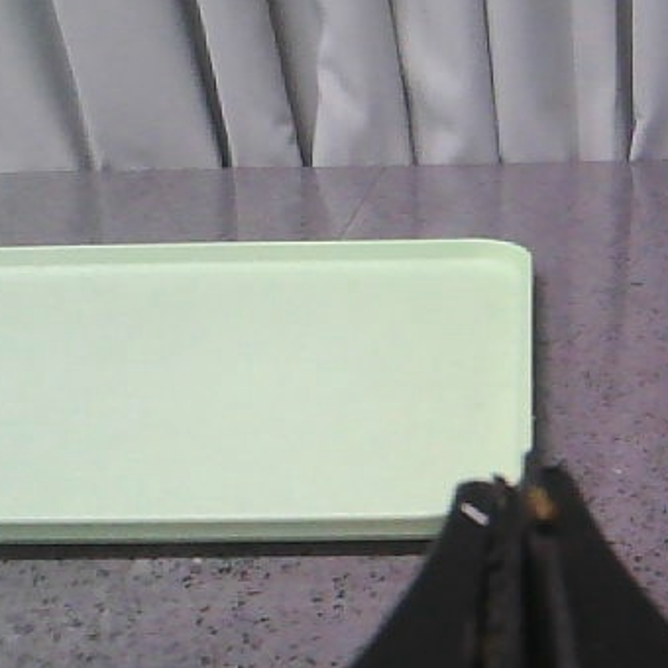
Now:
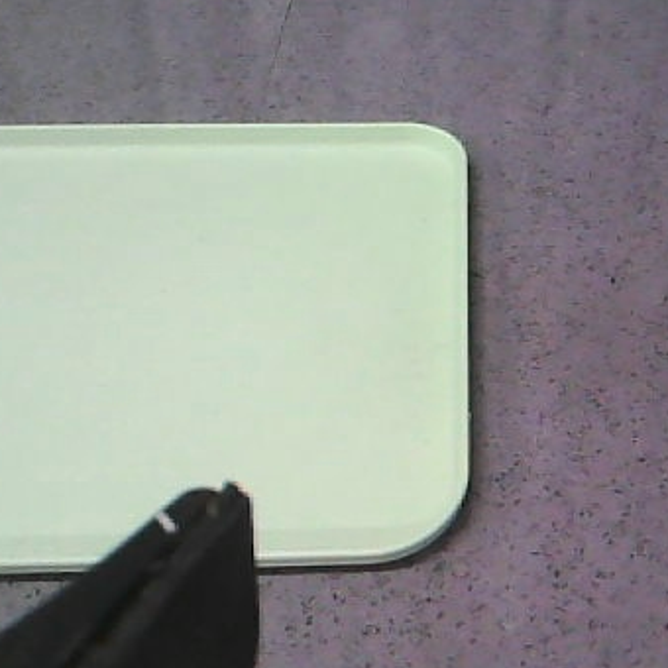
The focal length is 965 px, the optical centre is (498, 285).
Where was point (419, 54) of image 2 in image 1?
[487, 215]
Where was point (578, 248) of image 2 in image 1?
[649, 325]
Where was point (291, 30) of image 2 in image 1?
[367, 204]
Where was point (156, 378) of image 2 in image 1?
[199, 409]
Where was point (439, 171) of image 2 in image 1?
[504, 278]
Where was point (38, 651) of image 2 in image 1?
on the gripper
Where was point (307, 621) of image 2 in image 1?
[338, 596]
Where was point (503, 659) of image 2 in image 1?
hidden
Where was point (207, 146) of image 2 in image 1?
[278, 265]
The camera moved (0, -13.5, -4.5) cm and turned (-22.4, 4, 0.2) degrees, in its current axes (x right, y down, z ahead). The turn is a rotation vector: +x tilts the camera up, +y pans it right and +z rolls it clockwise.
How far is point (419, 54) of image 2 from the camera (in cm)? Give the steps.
In image 1: (487, 215)
Lens distortion: small
Corrected for the turn = (487, 215) rotated by (22.4, -4, -0.2) degrees = (412, -198)
Disparity in y = -198 − 54 = -252 px
Pixels from centre = -198 − 285 = -483 px
Depth = (focal length × move down − pixels from centre × move ahead) / disparity = (965 × (-13.5) − (-483) × (-4.5)) / (-252) = (-13027.5 − 2173.5) / (-252) = -15201 / (-252) = 60.3 cm
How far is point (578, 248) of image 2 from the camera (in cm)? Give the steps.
In image 1: (649, 325)
Lens distortion: small
Corrected for the turn = (649, 325) rotated by (22.4, -4, -0.2) degrees = (587, -66)
Disparity in y = -66 − 248 = -314 px
Pixels from centre = -66 − 285 = -351 px
Depth = (focal length × move down − pixels from centre × move ahead) / disparity = (965 × (-13.5) − (-351) × (-4.5)) / (-314) = (-13027.5 − 1579.5) / (-314) = -14607 / (-314) = 46.5 cm
